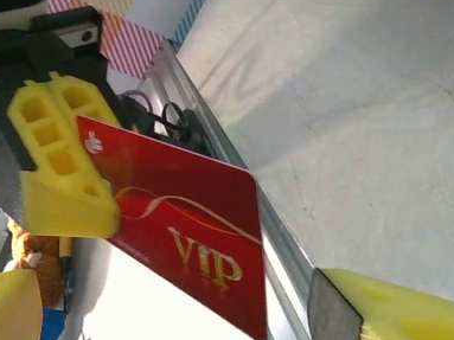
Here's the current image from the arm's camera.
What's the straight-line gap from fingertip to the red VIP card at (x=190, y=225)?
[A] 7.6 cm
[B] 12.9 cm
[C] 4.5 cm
[C] 4.5 cm
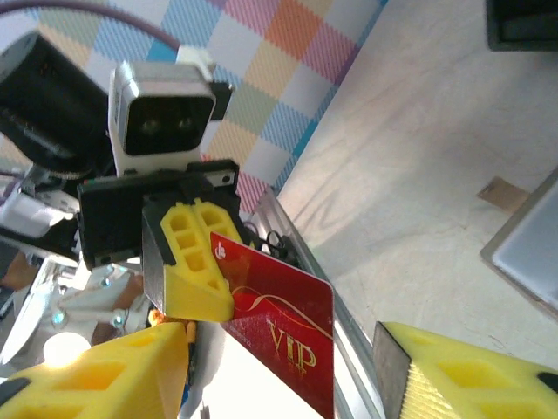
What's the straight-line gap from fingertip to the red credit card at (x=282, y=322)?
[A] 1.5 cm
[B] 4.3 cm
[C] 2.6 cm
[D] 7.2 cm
[B] 4.3 cm
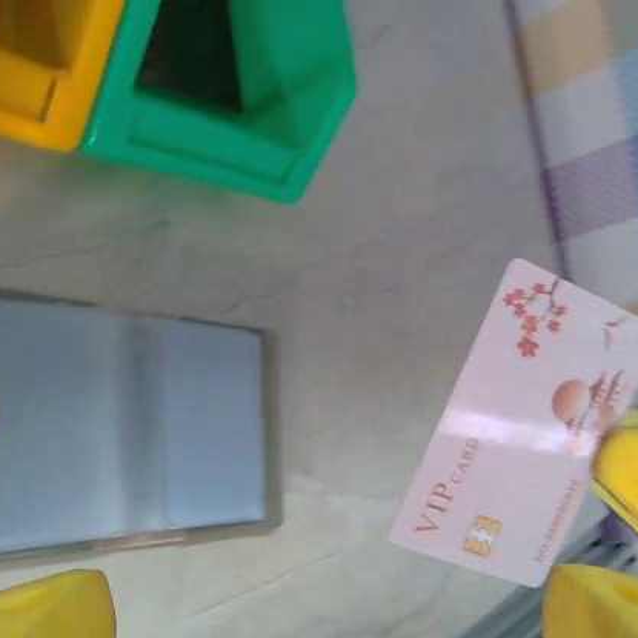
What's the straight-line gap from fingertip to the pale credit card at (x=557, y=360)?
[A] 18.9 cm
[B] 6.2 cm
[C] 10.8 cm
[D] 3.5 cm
[C] 10.8 cm
